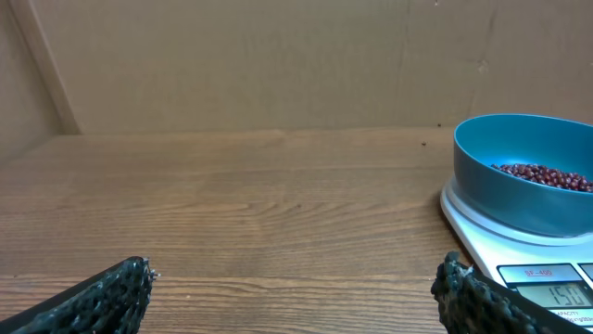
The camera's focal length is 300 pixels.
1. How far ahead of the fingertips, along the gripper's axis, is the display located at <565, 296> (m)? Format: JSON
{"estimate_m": 0.104}
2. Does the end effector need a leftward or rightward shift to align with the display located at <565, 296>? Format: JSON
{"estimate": "right"}
